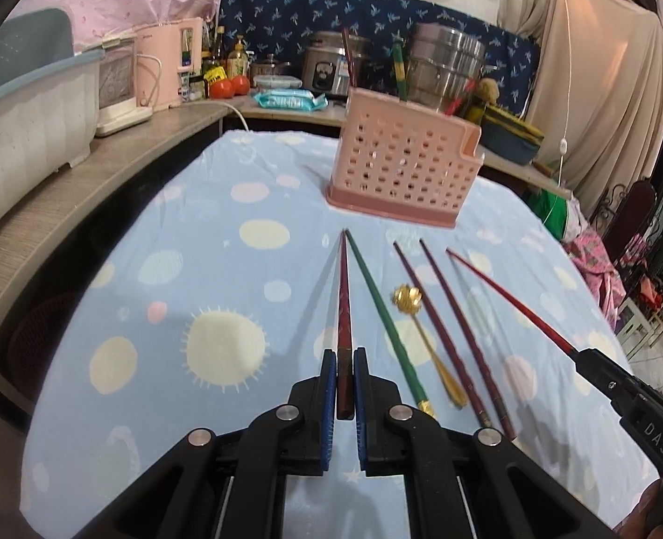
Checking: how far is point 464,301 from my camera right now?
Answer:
The depth is 26.8 cm.
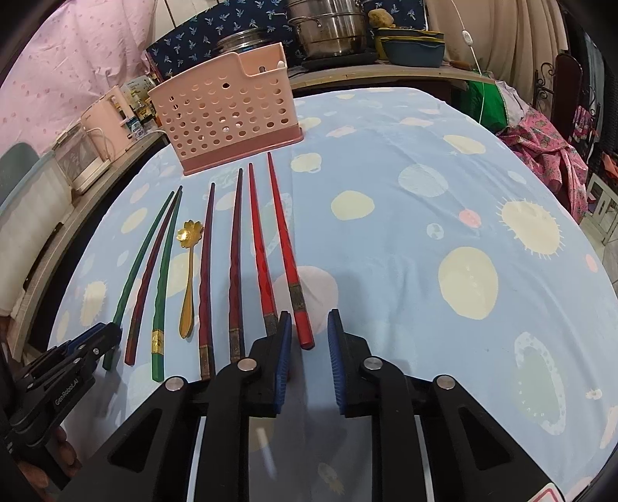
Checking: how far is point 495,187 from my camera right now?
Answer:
The depth is 16.5 cm.
